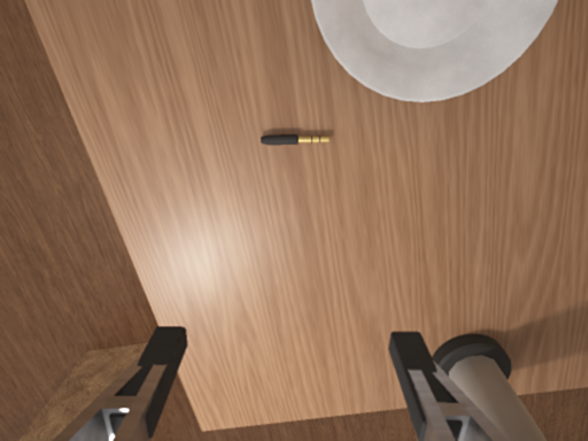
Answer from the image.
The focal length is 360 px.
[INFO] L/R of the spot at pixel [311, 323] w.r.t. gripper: right
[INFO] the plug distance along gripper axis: 26.1 centimetres
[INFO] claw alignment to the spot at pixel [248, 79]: 4.0 centimetres to the left, then 5.7 centimetres up
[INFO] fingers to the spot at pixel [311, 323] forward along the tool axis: 27.0 centimetres
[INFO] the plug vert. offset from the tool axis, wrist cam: 0.6 centimetres up
